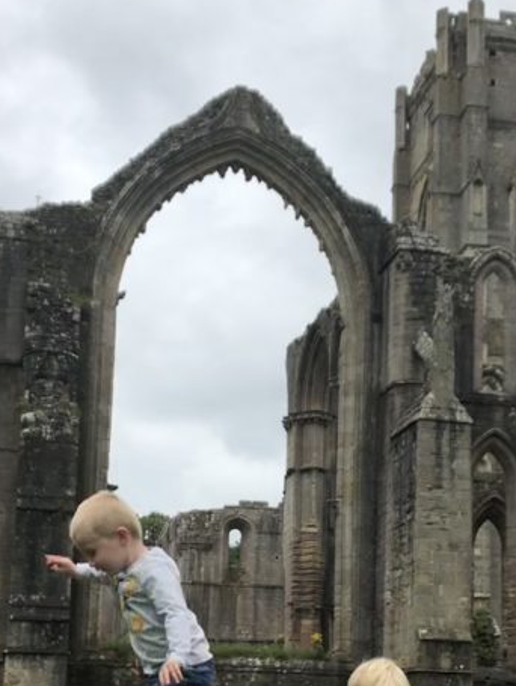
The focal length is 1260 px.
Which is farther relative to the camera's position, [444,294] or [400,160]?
[400,160]

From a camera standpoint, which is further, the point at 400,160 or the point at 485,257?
the point at 400,160

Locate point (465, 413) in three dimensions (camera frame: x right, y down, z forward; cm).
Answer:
(369, 126, 2239)

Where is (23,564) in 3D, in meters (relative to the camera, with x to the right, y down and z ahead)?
(-3.92, 3.69, 20.78)

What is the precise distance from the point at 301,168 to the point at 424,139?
35081mm

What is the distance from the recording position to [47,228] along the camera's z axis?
79.6ft

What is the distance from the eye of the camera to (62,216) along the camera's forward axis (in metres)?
24.4

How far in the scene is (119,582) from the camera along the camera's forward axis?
5068 mm

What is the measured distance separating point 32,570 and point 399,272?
9.18 meters

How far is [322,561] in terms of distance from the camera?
93.7ft

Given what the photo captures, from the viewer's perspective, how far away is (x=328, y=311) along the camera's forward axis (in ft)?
93.9

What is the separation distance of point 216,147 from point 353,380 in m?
5.29

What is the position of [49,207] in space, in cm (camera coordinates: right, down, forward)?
(-394, -252, 2442)

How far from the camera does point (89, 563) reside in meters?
5.09

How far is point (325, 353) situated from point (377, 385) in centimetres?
483

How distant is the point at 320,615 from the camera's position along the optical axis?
91.8 ft

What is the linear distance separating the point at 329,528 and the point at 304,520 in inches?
26.4

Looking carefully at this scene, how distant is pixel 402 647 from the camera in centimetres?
2148

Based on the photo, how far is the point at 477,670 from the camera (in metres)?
23.3

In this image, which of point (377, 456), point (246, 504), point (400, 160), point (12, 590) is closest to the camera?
point (12, 590)

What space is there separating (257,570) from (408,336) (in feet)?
69.1

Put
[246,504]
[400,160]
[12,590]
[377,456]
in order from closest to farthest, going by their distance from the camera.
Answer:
1. [12,590]
2. [377,456]
3. [246,504]
4. [400,160]

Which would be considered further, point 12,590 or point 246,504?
point 246,504
